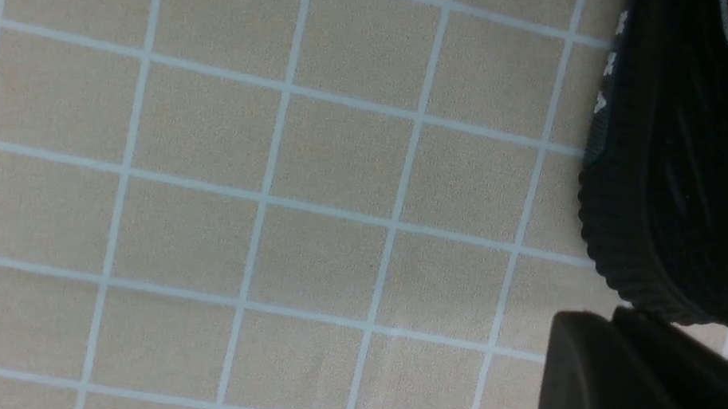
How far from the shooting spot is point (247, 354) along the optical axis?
27.1 cm

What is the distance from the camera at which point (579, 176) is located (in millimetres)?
282

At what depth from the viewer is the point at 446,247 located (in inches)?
10.94

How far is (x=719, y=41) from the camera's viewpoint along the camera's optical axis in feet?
0.840

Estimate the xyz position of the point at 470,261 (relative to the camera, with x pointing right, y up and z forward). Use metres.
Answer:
(0.041, -0.022, 0.280)

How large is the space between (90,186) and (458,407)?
164 mm

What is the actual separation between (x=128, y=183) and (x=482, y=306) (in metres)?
0.142

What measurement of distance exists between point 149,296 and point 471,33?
153 mm

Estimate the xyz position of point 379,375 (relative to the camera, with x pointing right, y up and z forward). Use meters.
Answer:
(0.006, -0.066, 0.281)

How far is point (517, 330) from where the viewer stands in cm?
28.8

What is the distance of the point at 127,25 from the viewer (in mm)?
246

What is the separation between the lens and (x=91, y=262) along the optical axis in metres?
0.256

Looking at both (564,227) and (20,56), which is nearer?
(20,56)

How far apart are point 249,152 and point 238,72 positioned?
0.029 meters

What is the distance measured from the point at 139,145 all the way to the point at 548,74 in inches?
6.04

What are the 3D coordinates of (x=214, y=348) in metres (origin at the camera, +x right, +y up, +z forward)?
(-0.056, -0.054, 0.269)

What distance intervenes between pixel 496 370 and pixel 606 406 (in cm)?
20.1

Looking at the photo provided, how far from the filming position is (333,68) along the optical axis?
0.260 meters

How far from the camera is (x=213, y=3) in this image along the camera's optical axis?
249 mm

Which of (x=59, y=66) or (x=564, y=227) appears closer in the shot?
(x=59, y=66)
